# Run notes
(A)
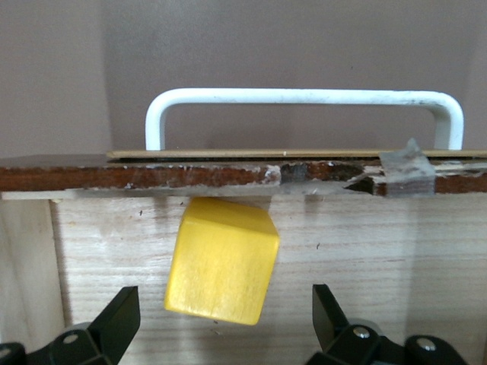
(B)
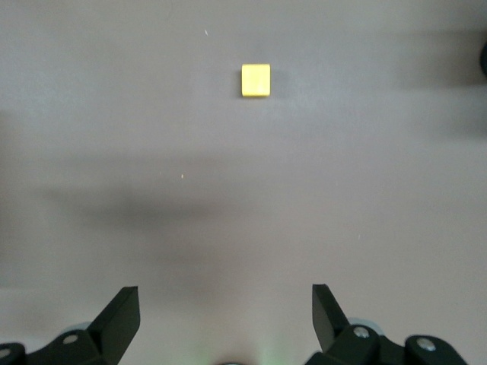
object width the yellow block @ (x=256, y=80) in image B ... 5 cm.
